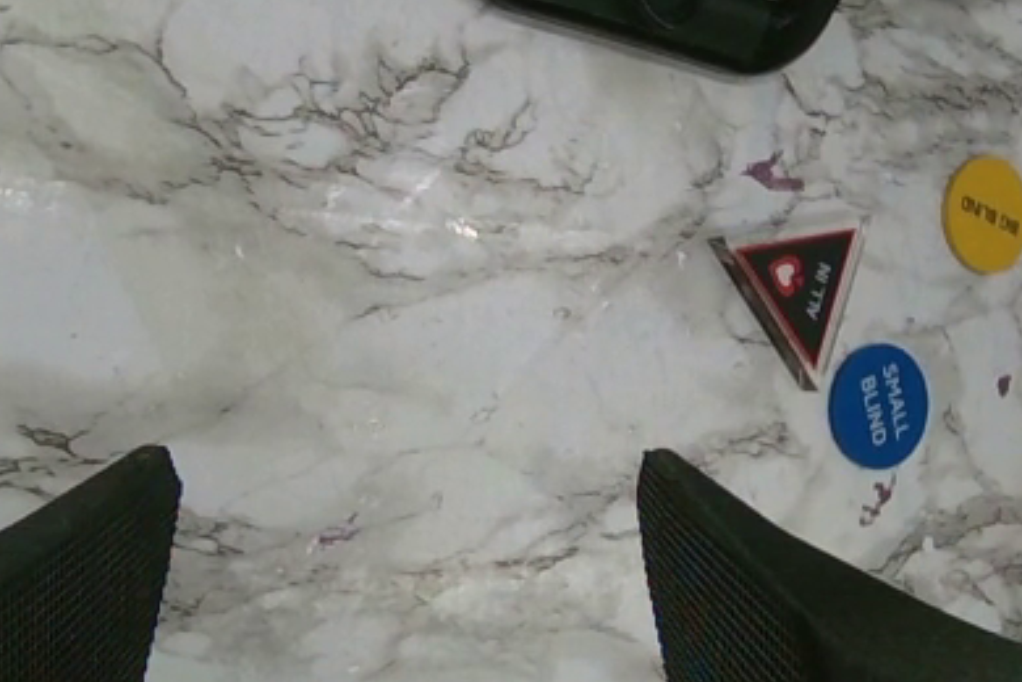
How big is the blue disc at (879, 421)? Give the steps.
True span ≈ 4.8 cm
Edge pixels: (879, 344), (879, 468)
Apparent span = 468 − 344 = 124 px
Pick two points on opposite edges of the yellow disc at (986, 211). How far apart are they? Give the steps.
True span ≈ 4.7 cm
Edge pixels: (986, 156), (986, 271)
Apparent span = 271 − 156 = 115 px
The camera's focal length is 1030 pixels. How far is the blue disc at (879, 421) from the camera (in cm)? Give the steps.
Depth = focal length × true span ÷ apparent span = 1030 × 4.8 ÷ 124 = 39.9 cm
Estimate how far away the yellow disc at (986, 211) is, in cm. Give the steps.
Depth = focal length × true span ÷ apparent span = 1030 × 4.7 ÷ 115 = 42.1 cm
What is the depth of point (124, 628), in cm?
12.6
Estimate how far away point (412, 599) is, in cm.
32.3
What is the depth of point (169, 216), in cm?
29.1
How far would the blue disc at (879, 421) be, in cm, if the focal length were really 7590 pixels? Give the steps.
Depth = focal length × true span ÷ apparent span = 7590 × 4.8 ÷ 124 = 293.8 cm
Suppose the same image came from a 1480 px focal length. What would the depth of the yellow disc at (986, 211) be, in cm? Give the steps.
Depth = focal length × true span ÷ apparent span = 1480 × 4.7 ÷ 115 = 60.5 cm
